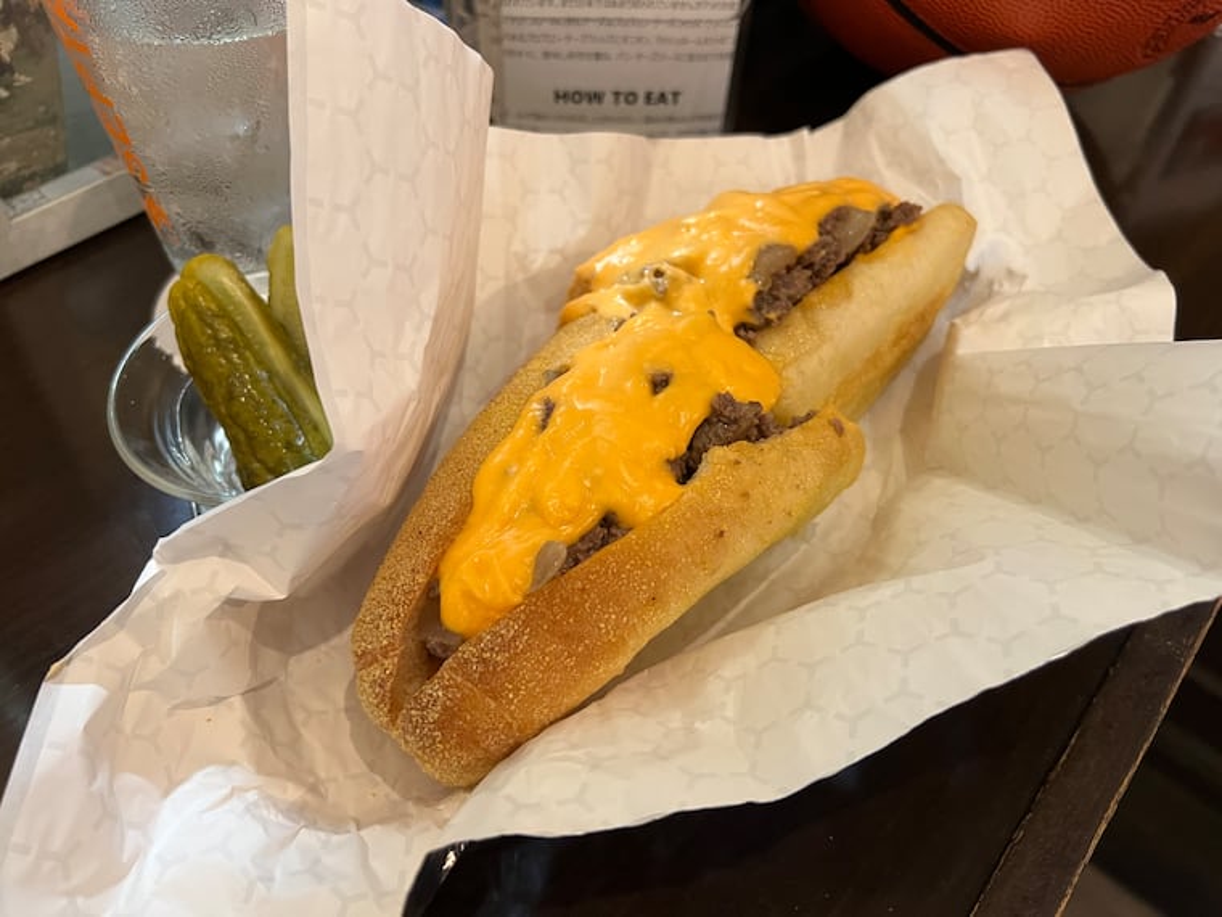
[request] Would a ruler show the cheesesteak sandwich at x=647, y=459 as wider than 0.17 meters?
(1) No
(2) Yes
[reply] 1
[request] Say the depth of the melted orange cheese sauce at x=619, y=394.
(1) 0.244 meters
(2) 0.094 meters
(3) 0.393 meters
(4) 0.151 meters
[reply] 3
[request] open gripper how much for the melted orange cheese sauce at x=619, y=394?
(1) 0.023 meters
(2) 0.228 meters
(3) 0.049 meters
(4) 0.105 meters
[reply] 3
[request] Looking at the pickle spear at x=246, y=370, how wide is it?
(1) 0.031 meters
(2) 0.146 meters
(3) 0.067 meters
[reply] 1
